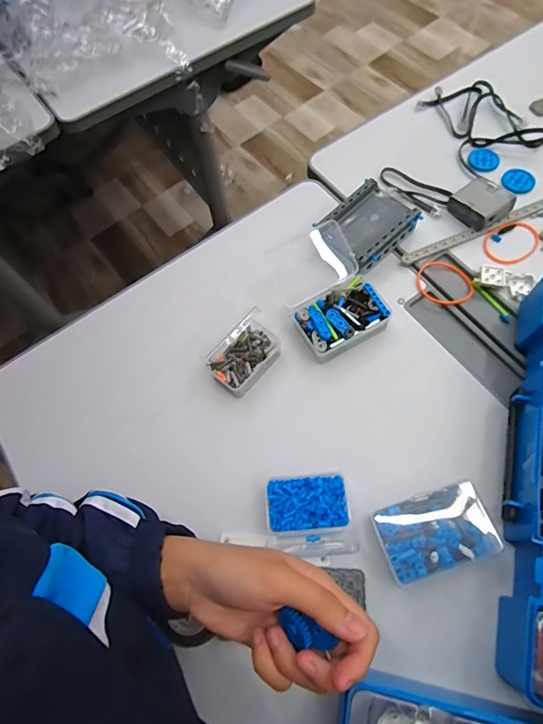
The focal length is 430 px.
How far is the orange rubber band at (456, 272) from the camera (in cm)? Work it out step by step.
Edges: (415, 284), (473, 284)
Actual span: about 6.7 cm
Span in pixels = 473 - 415 = 58 px
Distance = focal length * actual span / span in pixels = 430 * 6.7 / 58 = 49.7 cm
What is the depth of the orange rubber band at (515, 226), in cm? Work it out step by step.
Edges: (482, 242), (540, 242)
Actual span: about 6.9 cm
Span in pixels = 540 - 482 = 58 px
Distance = focal length * actual span / span in pixels = 430 * 6.9 / 58 = 51.2 cm
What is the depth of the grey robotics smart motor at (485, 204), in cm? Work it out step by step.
Edges: (460, 188), (502, 219)
Actual span: about 6.2 cm
Span in pixels = sqrt((502 - 460)^2 + (219 - 188)^2) = 52 px
Distance = focal length * actual span / span in pixels = 430 * 6.2 / 52 = 51.3 cm
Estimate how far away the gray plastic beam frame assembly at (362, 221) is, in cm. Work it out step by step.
Edges: (356, 273), (420, 215)
Actual span: about 10.2 cm
Span in pixels = sqrt((420 - 356)^2 + (273 - 215)^2) = 86 px
Distance = focal length * actual span / span in pixels = 430 * 10.2 / 86 = 51.0 cm
